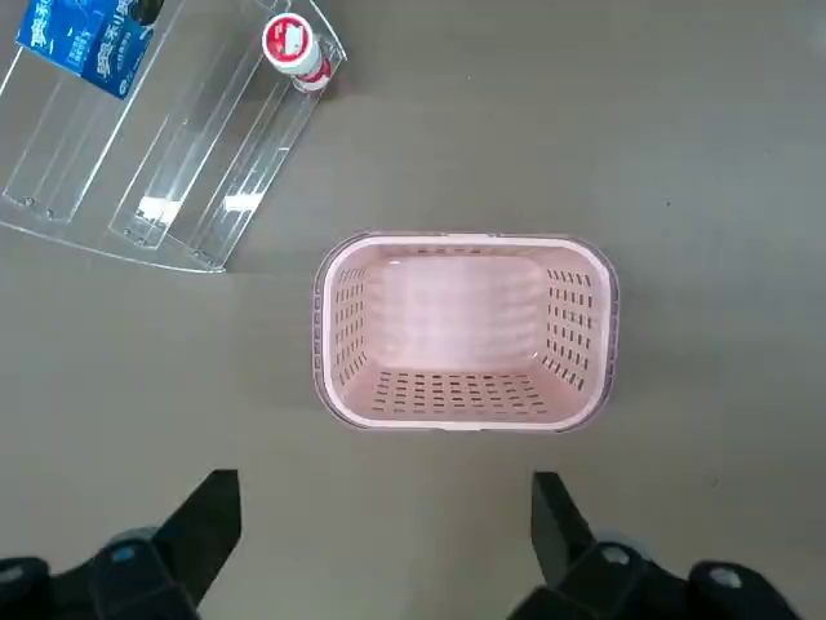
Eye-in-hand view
Operator: Could you tell me the side and height adjustment to line the gripper up with the blue packet at pixel [98, 39]? In mm, please. No need to be exact. Format: JSON Positive means right and down.
Robot: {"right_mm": -240, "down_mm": -234}
Operator: find the forward offset of the blue packet at pixel [98, 39] from the fingertips along the approach axis
In mm, please. No need to be exact. Format: JSON
Robot: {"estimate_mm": 255}
